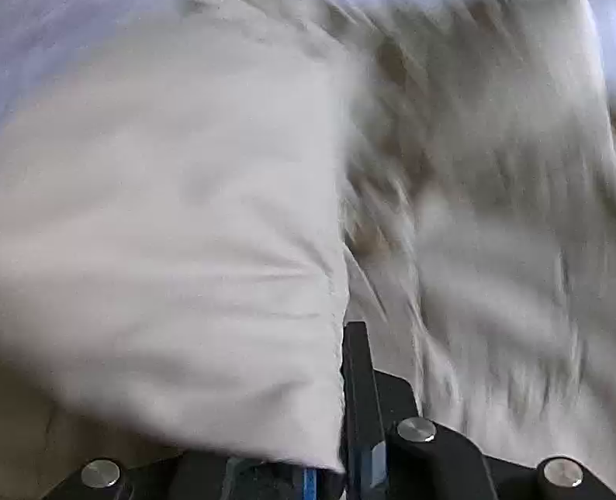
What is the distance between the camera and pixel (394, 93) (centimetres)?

20.6

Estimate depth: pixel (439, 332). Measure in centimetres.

16.2

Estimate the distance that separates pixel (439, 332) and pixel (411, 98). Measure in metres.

0.106

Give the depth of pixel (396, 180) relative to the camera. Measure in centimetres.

19.3

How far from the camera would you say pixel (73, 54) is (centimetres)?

31.3

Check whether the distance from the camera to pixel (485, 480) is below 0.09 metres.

Yep.

